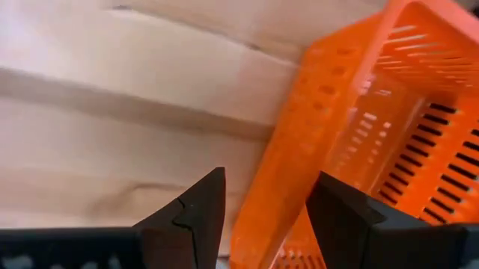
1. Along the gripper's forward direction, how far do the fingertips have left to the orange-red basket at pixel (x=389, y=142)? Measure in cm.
5.8 cm
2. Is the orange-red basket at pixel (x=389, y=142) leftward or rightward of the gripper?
right
